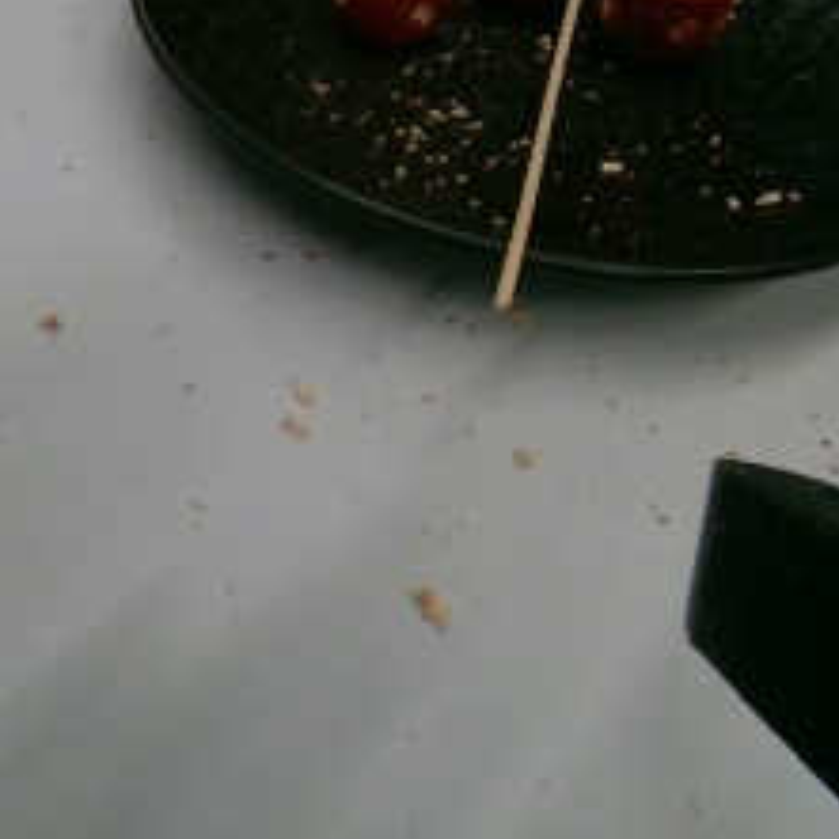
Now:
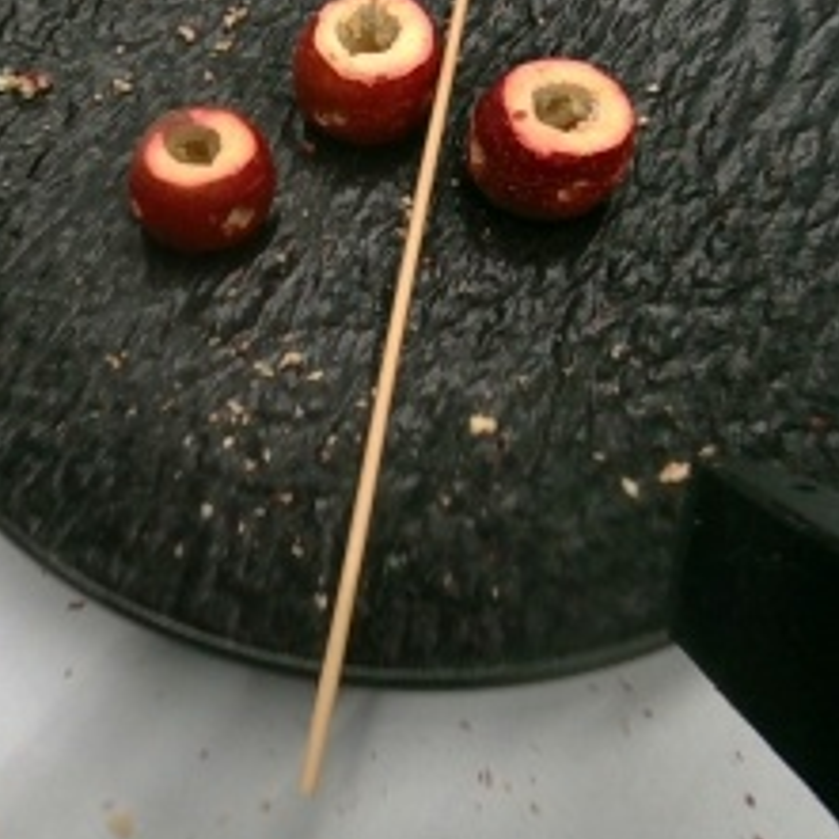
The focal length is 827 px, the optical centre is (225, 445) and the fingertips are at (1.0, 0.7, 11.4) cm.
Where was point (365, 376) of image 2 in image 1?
[515, 131]
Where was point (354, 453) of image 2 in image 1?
[511, 169]
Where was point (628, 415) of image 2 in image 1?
[727, 172]
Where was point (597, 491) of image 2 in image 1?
[707, 206]
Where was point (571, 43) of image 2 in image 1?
out of view
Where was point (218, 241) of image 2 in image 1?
[402, 32]
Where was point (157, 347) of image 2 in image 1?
[351, 88]
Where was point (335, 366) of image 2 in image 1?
[492, 122]
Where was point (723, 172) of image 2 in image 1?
[795, 52]
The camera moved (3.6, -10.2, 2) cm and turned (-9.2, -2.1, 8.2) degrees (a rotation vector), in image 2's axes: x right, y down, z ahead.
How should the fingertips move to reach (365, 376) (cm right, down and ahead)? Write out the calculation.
In image 1: (515, 131)
Lens distortion: small
Corrected for the turn = (515, 131) rotated by (9.2, 2.1, -8.2) degrees = (513, -83)
Parallax in y = -83 − 376 = -459 px
Pixels from centre = -83 − 445 = -528 px
Depth = (focal length × move down − pixels from centre × move ahead) / parallax = (827 × (-10.2) − (-528) × 2) / (-459) = (-8435.4 − (-1056)) / (-459) = -7379.4 / (-459) = 16.1 cm
Right of the camera = (x − centre x) × depth / focal length = (365 − 225) × 16.1 / 827 = 2.7 cm
Down from the camera = (y − centre y) × depth / focal length = (376 − 445) × 16.1 / 827 = -1.3 cm
Offset = (right, down, depth) − fingertips = (2.7, -1.3, 16.1) − (1.0, 0.7, 11.4) = (1.7, -2.0, 4.7) cm
Would closing now pinch that exact spot? no
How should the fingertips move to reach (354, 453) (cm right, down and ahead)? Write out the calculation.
In image 1: (511, 169)
Lens distortion: small
Corrected for the turn = (511, 169) rotated by (9.2, 2.1, -8.2) degrees = (512, -38)
Parallax in y = -38 − 453 = -491 px
Pixels from centre = -38 − 445 = -483 px
Depth = (focal length × move down − pixels from centre × move ahead) / parallax = (827 × (-10.2) − (-483) × 2) / (-491) = (-8435.4 − (-966)) / (-491) = -7469.4 / (-491) = 15.2 cm
Right of the camera = (x − centre x) × depth / focal length = (354 − 225) × 15.2 / 827 = 2.4 cm
Down from the camera = (y − centre y) × depth / focal length = (453 − 445) × 15.2 / 827 = 0.1 cm
Offset = (right, down, depth) − fingertips = (2.4, 0.1, 15.2) − (1.0, 0.7, 11.4) = (1.4, -0.6, 3.8) cm
Would closing now pinch that exact spot? no
